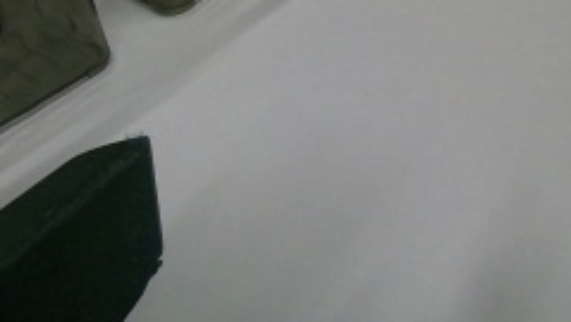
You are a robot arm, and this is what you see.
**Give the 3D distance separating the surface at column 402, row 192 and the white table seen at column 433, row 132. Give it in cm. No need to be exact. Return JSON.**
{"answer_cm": 3}

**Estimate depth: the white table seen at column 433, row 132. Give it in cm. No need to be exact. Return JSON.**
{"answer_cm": 19}

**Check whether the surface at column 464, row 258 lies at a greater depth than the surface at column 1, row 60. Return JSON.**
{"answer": false}

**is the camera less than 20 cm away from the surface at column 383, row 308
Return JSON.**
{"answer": true}

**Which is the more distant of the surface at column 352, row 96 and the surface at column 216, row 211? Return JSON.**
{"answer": "surface at column 352, row 96"}

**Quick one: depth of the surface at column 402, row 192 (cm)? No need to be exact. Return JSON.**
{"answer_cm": 17}

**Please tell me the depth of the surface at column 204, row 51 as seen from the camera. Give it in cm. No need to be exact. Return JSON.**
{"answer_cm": 22}

